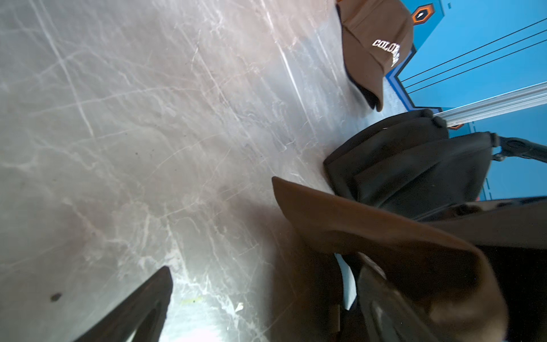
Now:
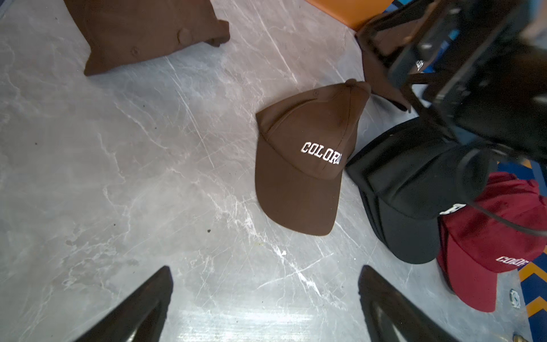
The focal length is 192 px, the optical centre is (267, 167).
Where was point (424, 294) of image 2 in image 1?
hidden
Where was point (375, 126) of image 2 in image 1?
[351, 120]
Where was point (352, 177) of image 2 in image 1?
[332, 179]
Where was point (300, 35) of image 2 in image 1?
out of view
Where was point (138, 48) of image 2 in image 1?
out of view
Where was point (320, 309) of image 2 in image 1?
out of view
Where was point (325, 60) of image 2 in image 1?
[307, 17]
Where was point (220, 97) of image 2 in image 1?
out of view
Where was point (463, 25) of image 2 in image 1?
out of view
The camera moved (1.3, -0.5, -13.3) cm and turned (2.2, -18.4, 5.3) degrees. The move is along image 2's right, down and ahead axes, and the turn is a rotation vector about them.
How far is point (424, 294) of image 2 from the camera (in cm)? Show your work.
In image 1: hidden, so can't triangulate
Depth by eye ≈ 37.3 cm
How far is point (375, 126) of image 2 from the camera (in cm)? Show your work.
In image 1: (351, 120)
Lens distortion: small
Corrected for the turn = (351, 120) rotated by (-2.2, 18.4, -5.3) degrees = (432, 106)
Disparity in x = 432 - 375 = 57 px
Pixels from centre = 432 - 267 = 165 px
Depth = (focal length × move right - pixels from centre × move ahead) / disparity = (192 × 1.3 - 165 × (-13.3)) / 57 = (249.6 - (-2194.5)) / 57 = 2444.1 / 57 = 42.9 cm
